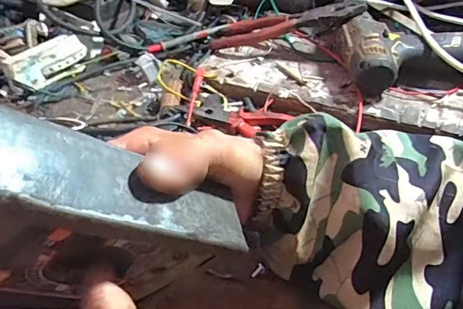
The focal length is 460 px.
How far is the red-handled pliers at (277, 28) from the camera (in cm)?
58.4
